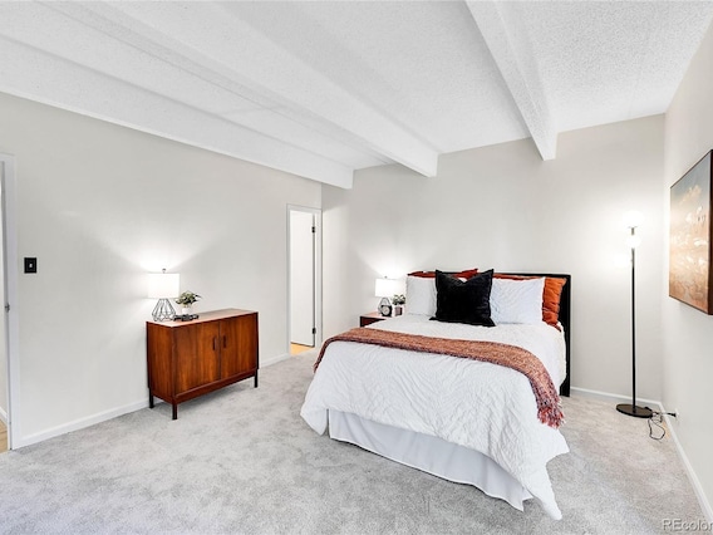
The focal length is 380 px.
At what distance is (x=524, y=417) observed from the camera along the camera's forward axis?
77.3 inches

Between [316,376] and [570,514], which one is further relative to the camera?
[316,376]

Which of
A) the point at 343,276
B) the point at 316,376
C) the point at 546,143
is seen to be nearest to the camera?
the point at 316,376

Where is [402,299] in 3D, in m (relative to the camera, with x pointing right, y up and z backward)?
(0.53, -0.38, -4.50)

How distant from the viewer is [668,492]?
217 cm

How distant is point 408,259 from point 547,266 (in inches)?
59.9

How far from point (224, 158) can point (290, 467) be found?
10.2 ft

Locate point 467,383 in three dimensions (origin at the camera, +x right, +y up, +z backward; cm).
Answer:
(63, -66, -216)

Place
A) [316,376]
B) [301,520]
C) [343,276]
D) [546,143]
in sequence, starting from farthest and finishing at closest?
1. [343,276]
2. [546,143]
3. [316,376]
4. [301,520]

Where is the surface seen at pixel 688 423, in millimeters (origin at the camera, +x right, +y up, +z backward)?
(2020, -954, -2387)

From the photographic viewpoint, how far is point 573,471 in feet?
7.79

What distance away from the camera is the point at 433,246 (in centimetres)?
449

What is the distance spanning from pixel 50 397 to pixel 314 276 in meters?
3.30

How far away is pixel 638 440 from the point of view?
2.80 m

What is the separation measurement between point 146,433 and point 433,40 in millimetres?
3322

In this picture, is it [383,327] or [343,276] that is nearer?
[383,327]

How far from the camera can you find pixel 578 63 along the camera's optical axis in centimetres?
247

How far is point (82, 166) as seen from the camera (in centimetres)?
287

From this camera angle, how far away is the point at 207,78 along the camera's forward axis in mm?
2507

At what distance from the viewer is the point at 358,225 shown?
512 cm

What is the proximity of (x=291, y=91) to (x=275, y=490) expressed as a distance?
241cm

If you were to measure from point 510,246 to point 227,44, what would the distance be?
10.6 feet

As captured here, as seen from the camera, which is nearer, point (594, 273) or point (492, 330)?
point (492, 330)
